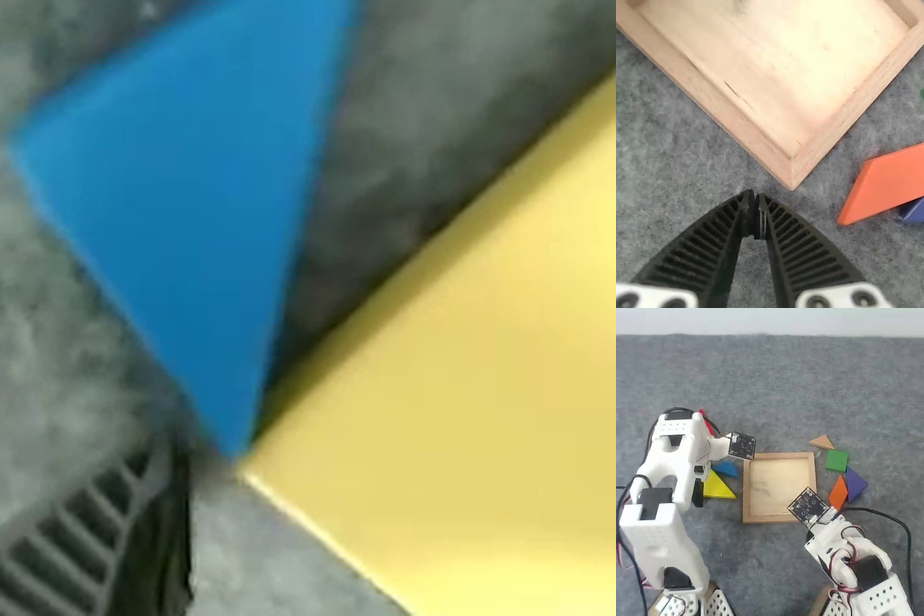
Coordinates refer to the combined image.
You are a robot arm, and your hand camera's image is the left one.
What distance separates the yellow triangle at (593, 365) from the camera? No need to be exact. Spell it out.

Ten centimetres

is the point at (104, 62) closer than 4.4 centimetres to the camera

No

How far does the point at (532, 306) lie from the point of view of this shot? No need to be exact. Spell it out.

Ten centimetres

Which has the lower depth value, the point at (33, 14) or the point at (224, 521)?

The point at (33, 14)

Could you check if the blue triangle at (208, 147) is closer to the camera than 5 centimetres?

No

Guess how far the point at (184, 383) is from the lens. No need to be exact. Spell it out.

Ten centimetres

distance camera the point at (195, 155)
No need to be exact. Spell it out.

Nine centimetres

